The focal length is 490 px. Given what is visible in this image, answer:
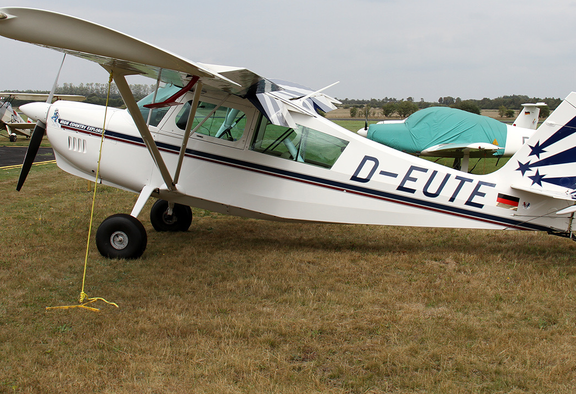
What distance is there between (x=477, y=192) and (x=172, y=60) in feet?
14.0

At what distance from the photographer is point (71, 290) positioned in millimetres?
5396

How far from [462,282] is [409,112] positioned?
55.3m

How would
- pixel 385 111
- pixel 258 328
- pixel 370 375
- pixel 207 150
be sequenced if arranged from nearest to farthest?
pixel 370 375 < pixel 258 328 < pixel 207 150 < pixel 385 111

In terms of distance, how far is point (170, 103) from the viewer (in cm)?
557

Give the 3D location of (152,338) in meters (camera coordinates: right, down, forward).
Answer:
(-1.15, 1.20, 4.28)

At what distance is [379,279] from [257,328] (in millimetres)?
1959

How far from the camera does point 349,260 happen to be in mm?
6620

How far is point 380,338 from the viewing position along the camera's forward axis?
433cm

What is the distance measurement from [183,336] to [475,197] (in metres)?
4.18

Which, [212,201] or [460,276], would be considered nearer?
[460,276]

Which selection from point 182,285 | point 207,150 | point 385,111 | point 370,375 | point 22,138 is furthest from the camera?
point 385,111

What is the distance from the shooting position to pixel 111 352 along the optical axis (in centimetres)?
405

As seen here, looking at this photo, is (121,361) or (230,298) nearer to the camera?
(121,361)

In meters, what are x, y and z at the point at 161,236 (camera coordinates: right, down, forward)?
(-2.01, 0.62, 7.94)

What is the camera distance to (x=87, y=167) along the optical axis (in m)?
7.31

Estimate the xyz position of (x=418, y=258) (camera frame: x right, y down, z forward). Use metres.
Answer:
(1.83, 0.85, 6.73)

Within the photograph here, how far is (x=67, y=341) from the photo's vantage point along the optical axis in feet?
13.8

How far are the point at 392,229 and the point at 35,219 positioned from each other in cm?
621

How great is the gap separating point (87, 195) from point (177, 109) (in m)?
5.10

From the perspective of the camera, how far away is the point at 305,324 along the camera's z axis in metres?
4.58

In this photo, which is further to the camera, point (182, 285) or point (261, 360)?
point (182, 285)

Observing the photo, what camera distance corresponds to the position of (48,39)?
13.5 ft
